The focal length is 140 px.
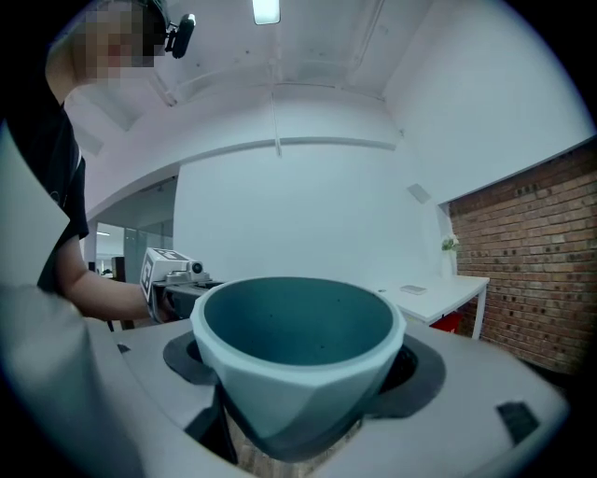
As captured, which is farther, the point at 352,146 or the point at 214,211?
the point at 352,146

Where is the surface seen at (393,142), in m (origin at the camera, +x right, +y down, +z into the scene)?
(0.973, -1.019, 1.126)

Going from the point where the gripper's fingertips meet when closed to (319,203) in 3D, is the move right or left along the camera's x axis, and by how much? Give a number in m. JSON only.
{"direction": "right", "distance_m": 0.163}

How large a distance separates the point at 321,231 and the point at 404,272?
83.0 cm

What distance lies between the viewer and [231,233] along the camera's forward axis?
1009 millimetres

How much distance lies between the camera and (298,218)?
1046 mm

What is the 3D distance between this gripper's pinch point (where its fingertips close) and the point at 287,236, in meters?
0.93

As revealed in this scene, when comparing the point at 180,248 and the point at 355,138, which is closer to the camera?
the point at 180,248

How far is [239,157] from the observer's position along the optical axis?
107.5cm

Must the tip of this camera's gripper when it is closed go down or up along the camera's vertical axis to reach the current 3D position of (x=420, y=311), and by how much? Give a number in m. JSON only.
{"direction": "down", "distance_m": 0.297}

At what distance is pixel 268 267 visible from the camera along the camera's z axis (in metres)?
1.00

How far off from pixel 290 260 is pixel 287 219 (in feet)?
0.98

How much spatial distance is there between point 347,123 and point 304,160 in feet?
2.09

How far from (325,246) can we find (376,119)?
152.9 centimetres

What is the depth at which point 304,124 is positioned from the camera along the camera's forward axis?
1.09 m

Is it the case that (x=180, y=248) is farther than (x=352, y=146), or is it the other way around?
(x=352, y=146)

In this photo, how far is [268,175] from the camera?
1.07 meters

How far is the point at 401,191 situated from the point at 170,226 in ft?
7.28

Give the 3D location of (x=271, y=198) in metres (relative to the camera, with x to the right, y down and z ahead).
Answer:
(-0.213, -0.325, 1.052)

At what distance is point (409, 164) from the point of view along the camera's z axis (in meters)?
1.07

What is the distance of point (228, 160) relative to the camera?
106.8 centimetres

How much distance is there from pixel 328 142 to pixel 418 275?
149.2 centimetres

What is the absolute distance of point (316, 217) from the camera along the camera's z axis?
1.05m

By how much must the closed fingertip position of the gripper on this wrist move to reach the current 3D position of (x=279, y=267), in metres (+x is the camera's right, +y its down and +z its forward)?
(-0.138, 0.143, 0.897)

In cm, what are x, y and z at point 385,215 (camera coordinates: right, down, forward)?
(74.1, -21.7, 109.0)
